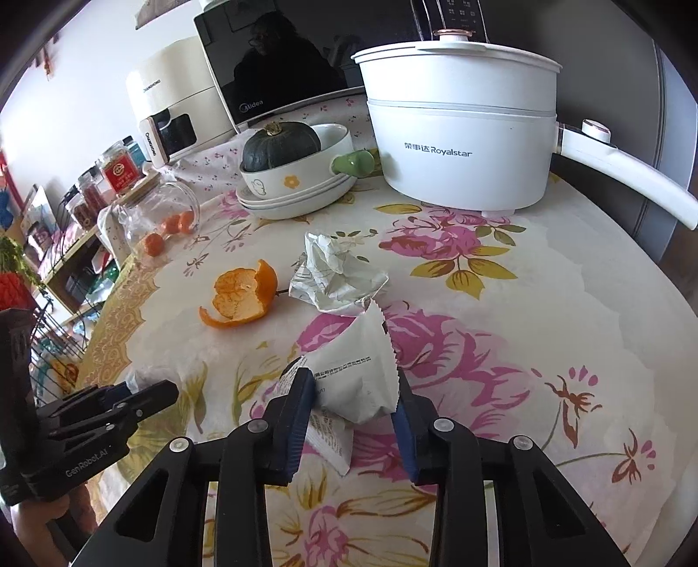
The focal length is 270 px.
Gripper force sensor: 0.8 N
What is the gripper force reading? 0.8 N
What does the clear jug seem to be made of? Clear glass or plastic
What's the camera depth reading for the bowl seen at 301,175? 26.3 centimetres
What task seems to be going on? The gripper seems to be clearing litter off the table.
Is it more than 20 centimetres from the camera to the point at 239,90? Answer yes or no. yes
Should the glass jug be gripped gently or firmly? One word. Gently
